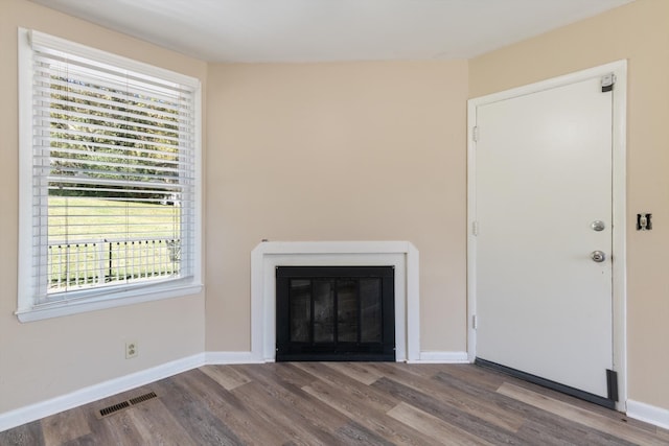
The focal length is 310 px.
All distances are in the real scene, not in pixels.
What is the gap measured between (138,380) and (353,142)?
7.59 feet

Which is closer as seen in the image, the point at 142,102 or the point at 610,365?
the point at 610,365

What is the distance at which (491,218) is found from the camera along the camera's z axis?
2301mm

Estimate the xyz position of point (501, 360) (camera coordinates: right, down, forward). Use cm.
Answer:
(123, 102, 228)

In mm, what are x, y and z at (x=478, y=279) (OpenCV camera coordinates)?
(1103, 433, 2369)

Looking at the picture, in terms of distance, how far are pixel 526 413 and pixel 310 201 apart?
6.38ft

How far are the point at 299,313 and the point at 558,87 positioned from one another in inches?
95.3

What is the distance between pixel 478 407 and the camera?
1860mm

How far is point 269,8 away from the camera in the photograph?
5.96 feet

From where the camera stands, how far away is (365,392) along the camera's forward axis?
2029 mm

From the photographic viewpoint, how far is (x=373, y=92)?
96.3 inches

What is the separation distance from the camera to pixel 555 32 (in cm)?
201

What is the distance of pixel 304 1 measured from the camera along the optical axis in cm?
176

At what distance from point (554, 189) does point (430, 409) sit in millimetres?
1608

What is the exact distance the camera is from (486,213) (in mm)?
2324

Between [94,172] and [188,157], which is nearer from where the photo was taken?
[94,172]

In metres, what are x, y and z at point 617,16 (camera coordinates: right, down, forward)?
(1.64, -1.20, 1.79)

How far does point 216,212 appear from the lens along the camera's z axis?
2.45 meters

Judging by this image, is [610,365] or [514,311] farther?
[514,311]

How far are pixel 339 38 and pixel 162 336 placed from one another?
247cm

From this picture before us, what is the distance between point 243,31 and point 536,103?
79.7 inches
